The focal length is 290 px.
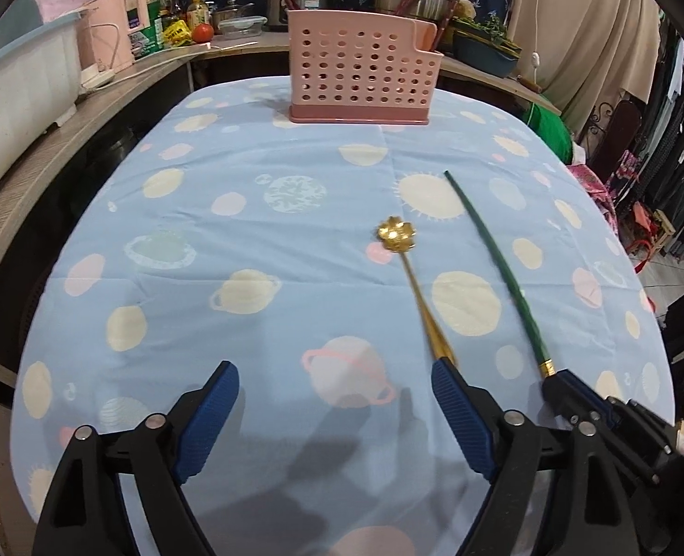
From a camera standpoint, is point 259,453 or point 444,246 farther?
point 444,246

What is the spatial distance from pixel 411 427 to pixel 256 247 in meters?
0.15

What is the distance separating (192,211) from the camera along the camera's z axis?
8.17 inches

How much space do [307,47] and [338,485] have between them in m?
0.37

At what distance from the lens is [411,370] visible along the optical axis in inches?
5.97

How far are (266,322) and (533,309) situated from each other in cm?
19.1

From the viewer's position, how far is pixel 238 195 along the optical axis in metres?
0.22

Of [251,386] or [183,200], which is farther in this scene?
[183,200]

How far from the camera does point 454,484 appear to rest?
0.12 metres

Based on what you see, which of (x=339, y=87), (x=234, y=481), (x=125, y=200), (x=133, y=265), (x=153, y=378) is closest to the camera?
(x=234, y=481)

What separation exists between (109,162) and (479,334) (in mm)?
666

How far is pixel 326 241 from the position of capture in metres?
0.20

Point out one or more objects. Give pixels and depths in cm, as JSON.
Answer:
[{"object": "pink perforated utensil holder", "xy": [360, 71], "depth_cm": 25.9}, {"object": "cluttered counter", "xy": [240, 48], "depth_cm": 49.1}]

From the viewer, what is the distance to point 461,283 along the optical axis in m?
0.19

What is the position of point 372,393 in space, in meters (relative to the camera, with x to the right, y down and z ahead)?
(0.017, 0.062, 0.143)

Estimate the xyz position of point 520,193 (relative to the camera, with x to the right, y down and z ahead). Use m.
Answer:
(0.199, -0.095, 0.262)

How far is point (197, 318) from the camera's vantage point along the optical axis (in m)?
0.16

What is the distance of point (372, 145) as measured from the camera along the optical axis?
27.9cm
